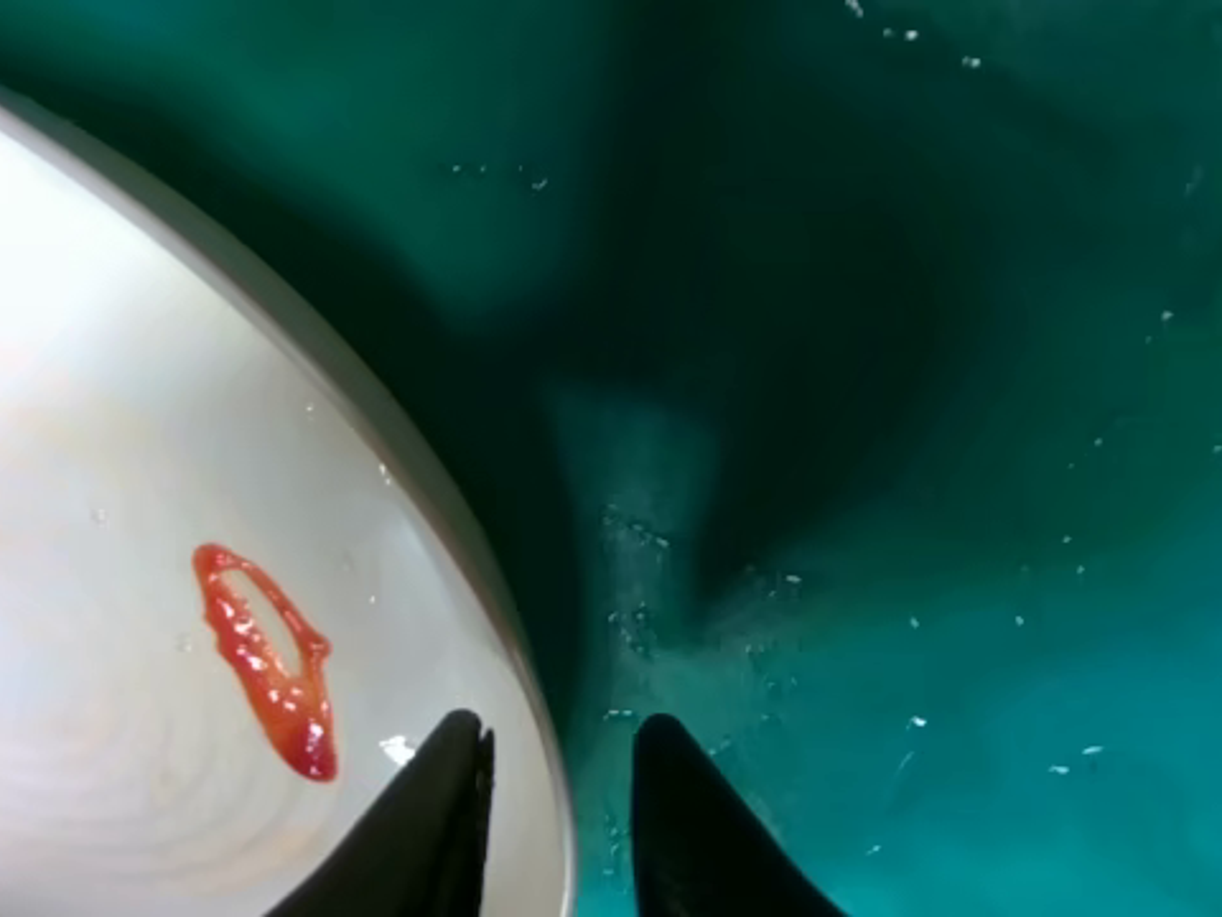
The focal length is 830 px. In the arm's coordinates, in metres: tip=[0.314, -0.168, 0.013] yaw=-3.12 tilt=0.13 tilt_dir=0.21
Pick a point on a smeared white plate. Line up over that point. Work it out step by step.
Smeared white plate: at (39, 416)
Where the gripper would land: (572, 647)
Offset right in the image ≈ -0.068 m
Offset up in the image ≈ 0.029 m
Image right, in the arm's axes = (cos(yaw), sin(yaw)) = (cos(-3.12), sin(-3.12)) = (-1.000, -0.022)
Image up, in the arm's axes = (-sin(yaw), cos(yaw)) = (0.022, -1.000)
Move = offset right × image right + offset up × image up = -0.068 × (-1.000, -0.022) + 0.029 × (0.022, -1.000) = (0.069, -0.028) m
New position = tip + move = (0.314, -0.168) + (0.069, -0.028) = (0.383, -0.196) m
Distance to move = √(0.069² + (-0.028)²) = 0.074 m
Lined up before the move (within 0.02 m)? 0.074 ≥ 0.02, so no
